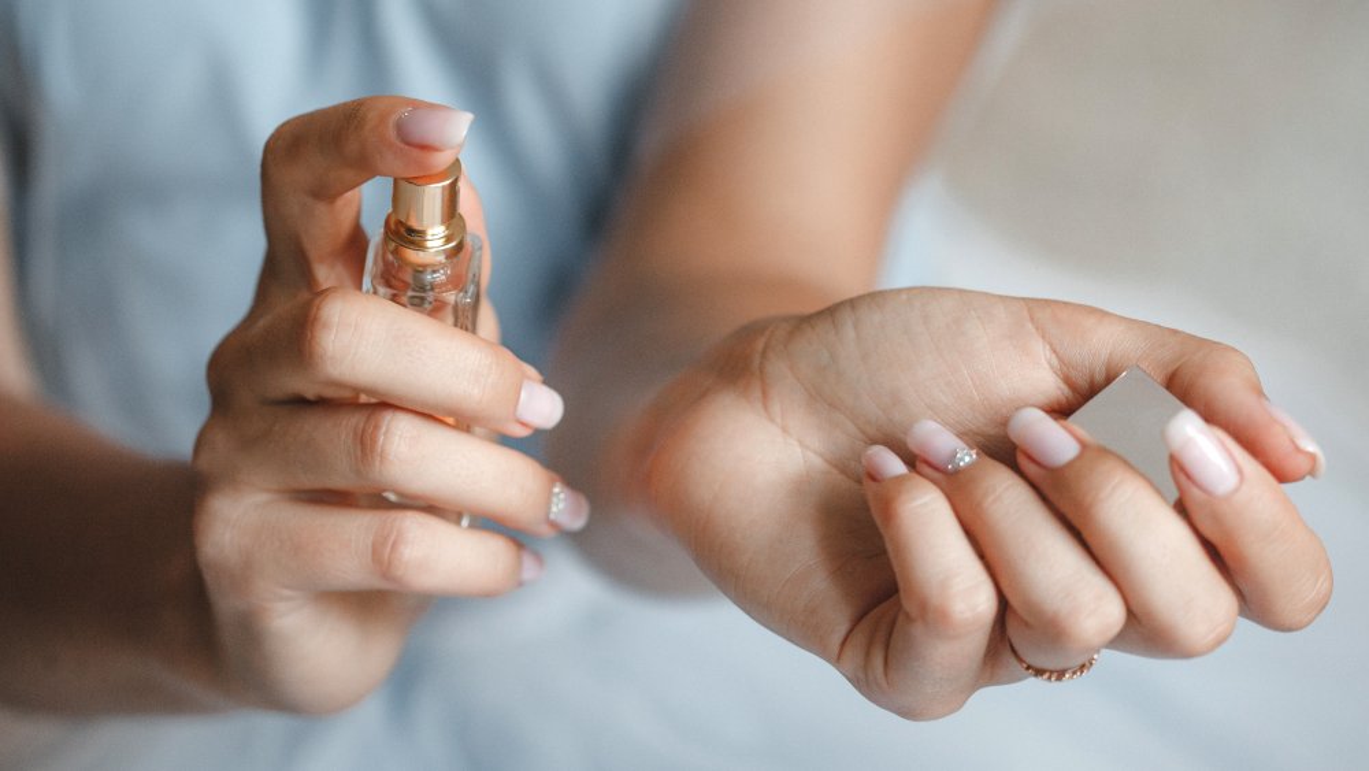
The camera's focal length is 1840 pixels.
(1) The spot at (207, 107) vs the clear glass bottle @ (427, 266): how much deeper into the scene is the first?
Solution: 13.6 centimeters
(2) Depth reading at the gold bottle cap?
Solution: 29.6 centimeters
(3) 20 centimeters: is the rose gold ring farther than that from the camera? (Y/N)
Solution: Y
(4) At what distance from the camera does the spot at (271, 427) appear?
Solution: 32.0 centimeters
